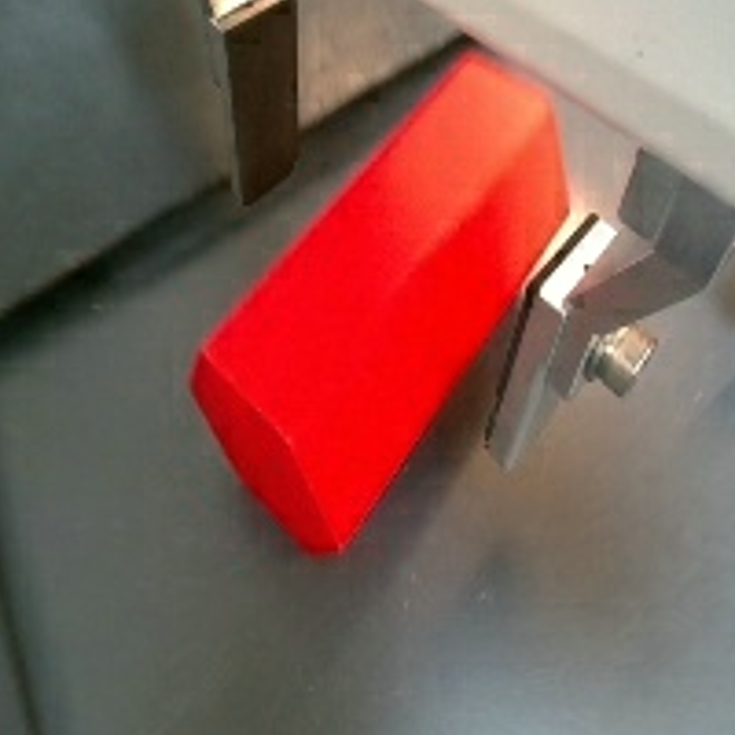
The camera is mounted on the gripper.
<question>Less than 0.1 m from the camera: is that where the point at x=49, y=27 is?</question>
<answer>No.</answer>
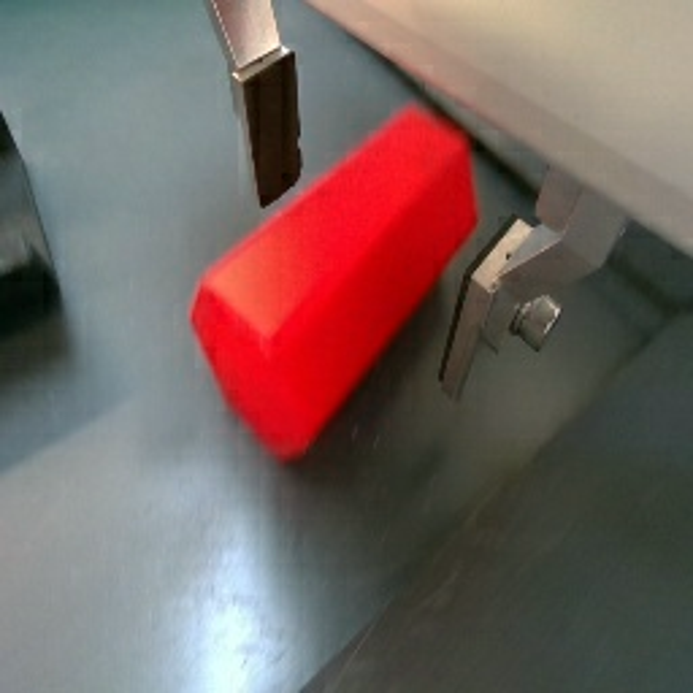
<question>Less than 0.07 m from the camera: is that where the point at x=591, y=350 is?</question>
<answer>No.</answer>
